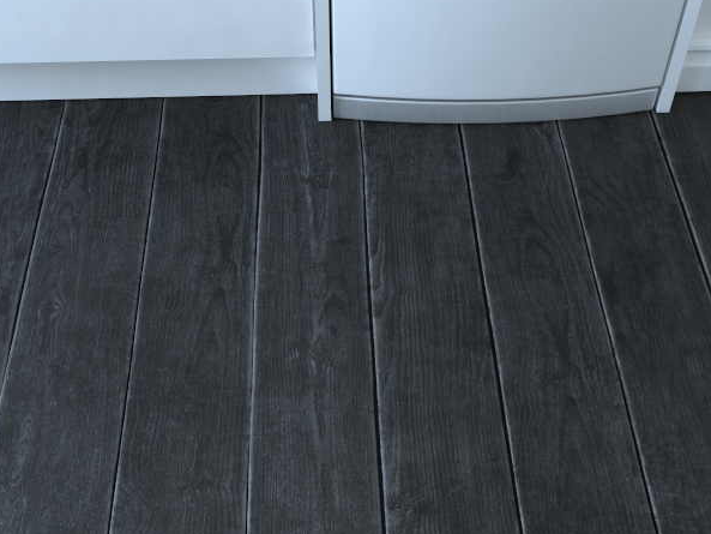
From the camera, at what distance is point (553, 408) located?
4.84 feet

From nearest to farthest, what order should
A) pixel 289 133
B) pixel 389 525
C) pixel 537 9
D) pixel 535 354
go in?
pixel 389 525 < pixel 535 354 < pixel 537 9 < pixel 289 133

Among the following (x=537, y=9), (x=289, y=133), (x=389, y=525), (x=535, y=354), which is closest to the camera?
(x=389, y=525)

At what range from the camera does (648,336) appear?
1.55 meters

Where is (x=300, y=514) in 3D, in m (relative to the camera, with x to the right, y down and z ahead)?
(-0.07, 0.31, 1.38)

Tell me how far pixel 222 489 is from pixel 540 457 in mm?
421

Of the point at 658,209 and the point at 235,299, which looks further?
the point at 658,209

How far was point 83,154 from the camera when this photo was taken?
5.85ft

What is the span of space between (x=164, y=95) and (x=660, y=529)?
1.09 metres

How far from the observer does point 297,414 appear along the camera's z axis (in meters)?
1.47

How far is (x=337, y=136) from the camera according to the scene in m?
1.81

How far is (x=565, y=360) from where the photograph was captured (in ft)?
5.00

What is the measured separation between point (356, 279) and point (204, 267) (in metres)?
0.23

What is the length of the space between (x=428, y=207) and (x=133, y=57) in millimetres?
539

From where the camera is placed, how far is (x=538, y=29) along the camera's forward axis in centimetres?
167

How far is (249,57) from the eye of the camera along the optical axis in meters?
1.72

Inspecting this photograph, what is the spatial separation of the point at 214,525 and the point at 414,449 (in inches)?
10.9

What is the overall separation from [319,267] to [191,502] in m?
0.42

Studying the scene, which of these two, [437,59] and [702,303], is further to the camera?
[437,59]

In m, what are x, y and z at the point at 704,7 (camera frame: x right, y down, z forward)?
(0.60, -0.44, 1.76)

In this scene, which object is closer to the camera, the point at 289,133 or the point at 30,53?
the point at 30,53

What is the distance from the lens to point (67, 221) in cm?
169

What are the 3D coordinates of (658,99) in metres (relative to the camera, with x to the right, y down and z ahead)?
(0.54, -0.30, 1.84)
